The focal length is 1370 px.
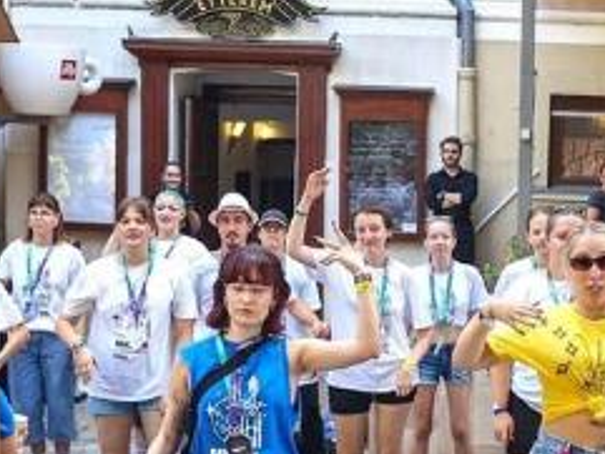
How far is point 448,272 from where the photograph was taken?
9.22 meters

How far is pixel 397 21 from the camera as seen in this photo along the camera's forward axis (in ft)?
52.0

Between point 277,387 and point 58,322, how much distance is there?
3771 mm

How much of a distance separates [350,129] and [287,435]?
11.0 meters

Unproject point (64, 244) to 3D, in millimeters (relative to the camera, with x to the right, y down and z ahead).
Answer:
(-1683, 147, 10420)

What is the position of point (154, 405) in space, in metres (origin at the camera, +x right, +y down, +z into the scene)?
(-0.88, 1.08, 8.50)

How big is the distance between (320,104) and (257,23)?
1107mm

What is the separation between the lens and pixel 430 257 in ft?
30.1

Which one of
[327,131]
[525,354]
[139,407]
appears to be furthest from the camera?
[327,131]

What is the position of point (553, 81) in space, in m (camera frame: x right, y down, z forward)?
(2.87, -1.68, 15.67)

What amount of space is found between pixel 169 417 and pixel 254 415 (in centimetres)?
37

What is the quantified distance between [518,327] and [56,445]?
592cm

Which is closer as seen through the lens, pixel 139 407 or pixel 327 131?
pixel 139 407

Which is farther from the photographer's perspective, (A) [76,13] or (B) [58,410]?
(A) [76,13]

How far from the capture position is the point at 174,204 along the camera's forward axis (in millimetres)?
9632

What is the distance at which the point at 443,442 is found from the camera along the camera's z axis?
1067 cm

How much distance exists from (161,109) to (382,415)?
8349 mm

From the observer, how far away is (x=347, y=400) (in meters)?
8.32

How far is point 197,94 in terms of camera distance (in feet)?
56.1

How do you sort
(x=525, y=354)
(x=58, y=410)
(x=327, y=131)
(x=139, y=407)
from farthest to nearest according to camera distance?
(x=327, y=131) > (x=58, y=410) > (x=139, y=407) > (x=525, y=354)

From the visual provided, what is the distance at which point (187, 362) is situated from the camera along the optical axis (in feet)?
17.0

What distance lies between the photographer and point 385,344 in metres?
8.56
